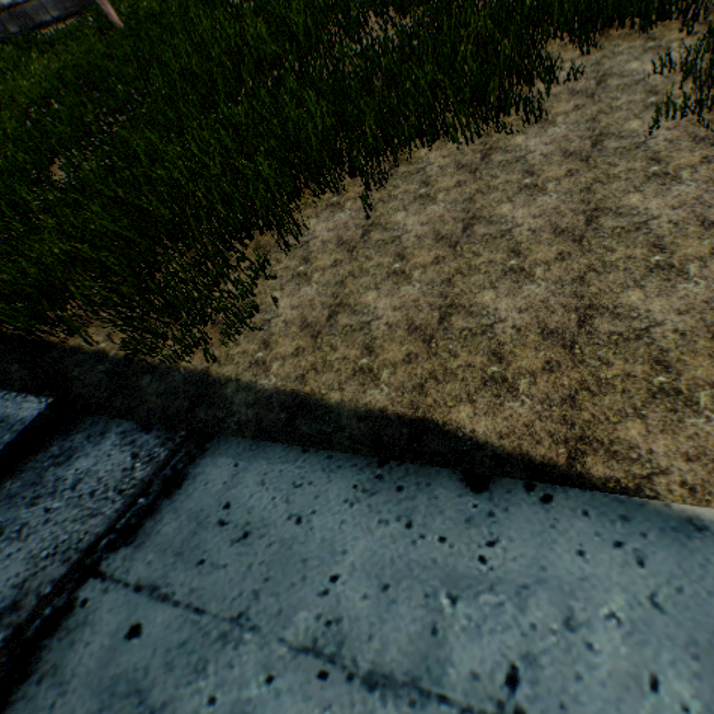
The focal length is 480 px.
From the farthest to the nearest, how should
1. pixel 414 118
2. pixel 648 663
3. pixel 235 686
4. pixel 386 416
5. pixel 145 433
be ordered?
pixel 414 118, pixel 145 433, pixel 386 416, pixel 235 686, pixel 648 663

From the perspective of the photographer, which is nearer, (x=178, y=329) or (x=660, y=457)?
(x=660, y=457)

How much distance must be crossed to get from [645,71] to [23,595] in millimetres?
6594

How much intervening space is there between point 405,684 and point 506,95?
507cm

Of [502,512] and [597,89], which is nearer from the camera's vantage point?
[502,512]

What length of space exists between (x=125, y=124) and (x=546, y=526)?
339 inches

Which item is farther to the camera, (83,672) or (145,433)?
(145,433)

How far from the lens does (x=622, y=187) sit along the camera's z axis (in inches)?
148

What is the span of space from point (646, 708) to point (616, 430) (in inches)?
53.3

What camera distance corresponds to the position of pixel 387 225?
4.56 meters

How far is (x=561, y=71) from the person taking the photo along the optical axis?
4973 millimetres

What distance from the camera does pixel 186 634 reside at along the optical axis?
263 cm

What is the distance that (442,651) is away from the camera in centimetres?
222

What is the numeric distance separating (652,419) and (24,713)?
11.9 ft

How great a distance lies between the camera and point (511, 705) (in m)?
1.99

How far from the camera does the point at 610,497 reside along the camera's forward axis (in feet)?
8.40

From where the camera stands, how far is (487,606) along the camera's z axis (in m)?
2.31

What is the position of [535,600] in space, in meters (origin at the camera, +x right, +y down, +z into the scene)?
(0.85, 1.14, 2.27)

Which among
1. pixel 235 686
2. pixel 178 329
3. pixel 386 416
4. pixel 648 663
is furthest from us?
pixel 178 329

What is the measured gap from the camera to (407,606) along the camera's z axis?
7.93 ft

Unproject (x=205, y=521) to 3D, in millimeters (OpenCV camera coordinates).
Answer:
(-960, 1051, 3195)

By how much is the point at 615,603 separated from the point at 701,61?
15.0 feet

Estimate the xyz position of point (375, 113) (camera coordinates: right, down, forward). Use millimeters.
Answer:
(232, -2840, 5510)
